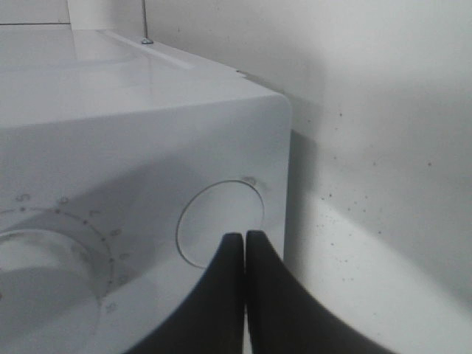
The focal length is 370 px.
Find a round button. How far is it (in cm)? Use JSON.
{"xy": [214, 214], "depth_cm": 12.1}
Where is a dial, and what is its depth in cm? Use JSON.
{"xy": [37, 273], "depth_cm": 8.8}
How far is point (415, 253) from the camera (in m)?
0.11
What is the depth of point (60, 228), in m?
0.10
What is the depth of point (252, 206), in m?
0.13
